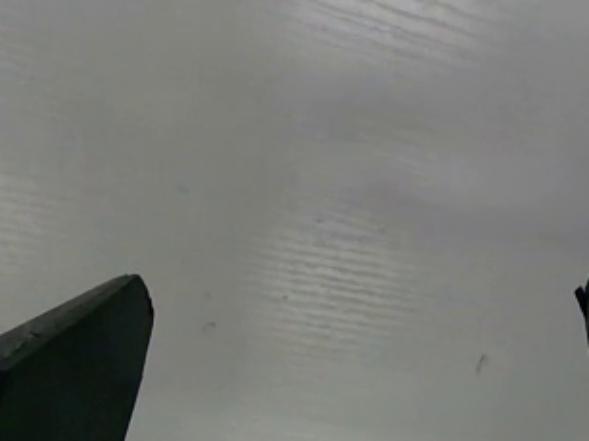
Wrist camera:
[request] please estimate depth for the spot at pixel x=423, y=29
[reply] 21.8 centimeters
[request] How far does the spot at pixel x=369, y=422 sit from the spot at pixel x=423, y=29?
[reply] 12.9 centimeters
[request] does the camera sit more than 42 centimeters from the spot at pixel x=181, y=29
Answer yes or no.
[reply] no
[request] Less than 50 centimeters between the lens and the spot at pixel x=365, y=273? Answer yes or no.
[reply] yes
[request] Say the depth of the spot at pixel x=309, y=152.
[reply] 22.6 centimeters
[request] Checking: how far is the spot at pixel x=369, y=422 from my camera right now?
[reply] 25.4 centimeters
